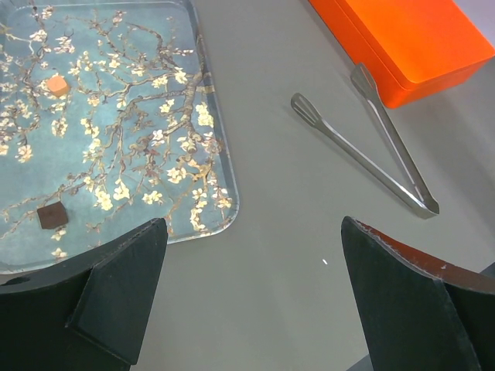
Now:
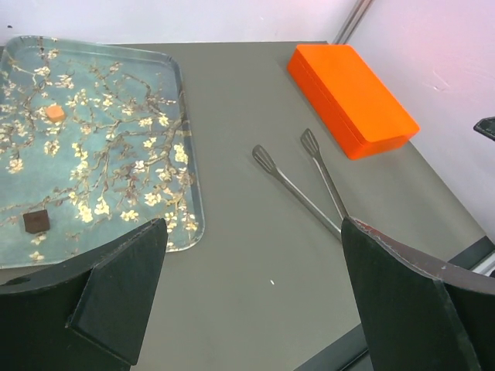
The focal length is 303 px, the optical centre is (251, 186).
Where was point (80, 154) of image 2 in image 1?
[91, 131]
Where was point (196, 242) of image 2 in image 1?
[230, 222]
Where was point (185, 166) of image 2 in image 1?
[211, 130]
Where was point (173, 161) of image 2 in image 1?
[196, 126]
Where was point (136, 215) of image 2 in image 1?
[160, 196]
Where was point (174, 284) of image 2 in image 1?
[210, 273]
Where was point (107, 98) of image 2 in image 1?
[113, 58]
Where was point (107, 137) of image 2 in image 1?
[118, 106]
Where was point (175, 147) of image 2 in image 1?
[198, 108]
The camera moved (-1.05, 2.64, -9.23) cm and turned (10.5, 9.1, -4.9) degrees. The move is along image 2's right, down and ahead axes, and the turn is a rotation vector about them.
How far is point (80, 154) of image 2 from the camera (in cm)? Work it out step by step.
In image 1: (91, 131)
Lens distortion: small
Corrected for the turn = (91, 131) rotated by (-10.5, -9.1, 4.9) degrees = (31, 168)
Disparity in x = 31 - 80 = -49 px
Pixels from centre = 31 - 251 = -220 px
Depth = (focal length · move right - pixels from centre · move ahead) / disparity = (303 · (-1.05) - (-220) · (-9.23)) / (-49) = (-318.15 - 2030.6) / (-49) = -2348.75 / (-49) = 47.9 cm
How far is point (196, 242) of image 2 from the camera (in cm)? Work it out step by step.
In image 1: (230, 222)
Lens distortion: small
Corrected for the turn = (230, 222) rotated by (-10.5, -9.1, 4.9) degrees = (173, 278)
Disparity in y = 278 - 242 = 36 px
Pixels from centre = 278 - 186 = 92 px
Depth = (focal length · move down - pixels from centre · move ahead) / disparity = (303 · 2.64 - 92 · (-9.23)) / 36 = (799.92 - (-849.16)) / 36 = 1649.08 / 36 = 45.8 cm
